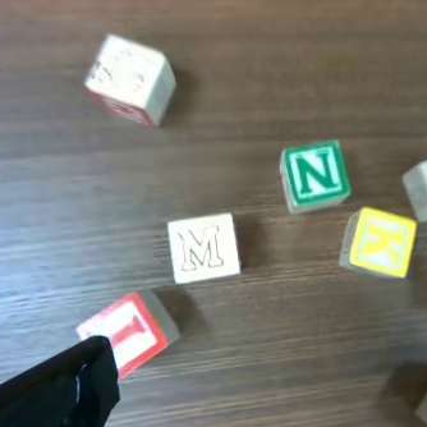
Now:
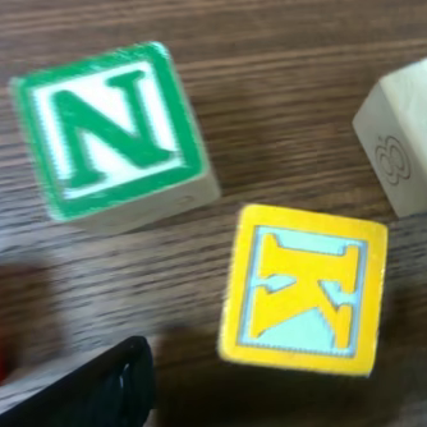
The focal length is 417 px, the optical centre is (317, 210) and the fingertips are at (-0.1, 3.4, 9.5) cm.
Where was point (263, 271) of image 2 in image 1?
[368, 233]
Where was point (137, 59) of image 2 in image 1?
[327, 147]
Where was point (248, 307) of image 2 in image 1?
[361, 245]
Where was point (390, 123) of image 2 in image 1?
[420, 181]
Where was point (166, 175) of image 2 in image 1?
[335, 192]
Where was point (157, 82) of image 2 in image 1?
[334, 157]
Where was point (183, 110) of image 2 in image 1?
[342, 169]
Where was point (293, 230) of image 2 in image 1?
[380, 219]
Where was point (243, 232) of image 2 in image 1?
[361, 217]
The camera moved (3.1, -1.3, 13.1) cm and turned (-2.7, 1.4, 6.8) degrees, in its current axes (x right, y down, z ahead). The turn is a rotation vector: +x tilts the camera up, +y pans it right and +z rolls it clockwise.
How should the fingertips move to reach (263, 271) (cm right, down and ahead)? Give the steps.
Same point in image 1: (368, 233)
Lens distortion: small
Without the rotation = (368, 233) rotated by (2.7, -1.4, -6.8) degrees = (359, 208)
Disparity in x = 359 − 263 = 96 px
Pixels from centre = 359 − 317 = 42 px
Depth = (focal length × move right − pixels from centre × move ahead) / disparity = (417 × 3.1 − 42 × 13.1) / 96 = (1292.7 − 550.2) / 96 = 742.5 / 96 = 7.7 cm
Right of the camera = (x − centre x) × depth / focal length = (263 − 317) × 7.7 / 417 = -1.0 cm
Down from the camera = (y − centre y) × depth / focal length = (271 − 210) × 7.7 / 417 = 1.1 cm
From the fingertips = (right, down, depth) − fingertips = (-1.0, 1.1, 7.7) − (-0.1, 3.4, 9.5) = (-0.9, -2.3, -1.8) cm
Would closing now pinch that exact spot? no
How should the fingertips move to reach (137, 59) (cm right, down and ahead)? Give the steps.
Same point in image 1: (327, 147)
Lens distortion: small
Without the rotation = (327, 147) rotated by (2.7, -1.4, -6.8) degrees = (308, 127)
Disparity in x = 308 − 137 = 171 px
Pixels from centre = 308 − 317 = -9 px
Depth = (focal length × move right − pixels from centre × move ahead) / disparity = (417 × 3.1 − (-9) × 13.1) / 171 = (1292.7 − (-117.9)) / 171 = 1410.6 / 171 = 8.2 cm
Right of the camera = (x − centre x) × depth / focal length = (137 − 317) × 8.2 / 417 = -3.5 cm
Down from the camera = (y − centre y) × depth / focal length = (59 − 210) × 8.2 / 417 = -3.0 cm
From the fingertips = (right, down, depth) − fingertips = (-3.5, -3.0, 8.2) − (-0.1, 3.4, 9.5) = (-3.4, -6.4, -1.3) cm
Would closing now pinch that exact spot? no
